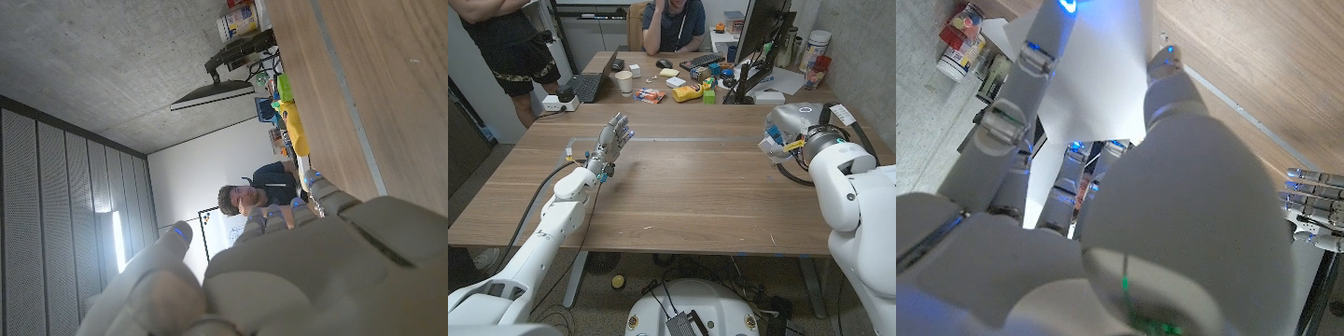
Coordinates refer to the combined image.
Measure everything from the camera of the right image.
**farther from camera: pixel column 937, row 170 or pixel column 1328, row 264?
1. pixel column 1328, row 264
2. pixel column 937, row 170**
1

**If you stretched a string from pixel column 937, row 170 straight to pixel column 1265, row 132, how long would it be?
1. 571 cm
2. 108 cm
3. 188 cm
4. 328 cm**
3

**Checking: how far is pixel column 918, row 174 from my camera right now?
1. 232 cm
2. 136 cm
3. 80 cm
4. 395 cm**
2

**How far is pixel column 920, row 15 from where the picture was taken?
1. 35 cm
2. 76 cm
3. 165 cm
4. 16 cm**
2

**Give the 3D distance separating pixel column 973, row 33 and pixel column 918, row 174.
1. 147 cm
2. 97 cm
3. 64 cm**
2

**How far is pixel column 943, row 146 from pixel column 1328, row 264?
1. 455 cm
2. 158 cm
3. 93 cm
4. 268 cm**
4

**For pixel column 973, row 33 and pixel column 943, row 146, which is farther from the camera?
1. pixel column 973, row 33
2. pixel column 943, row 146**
2

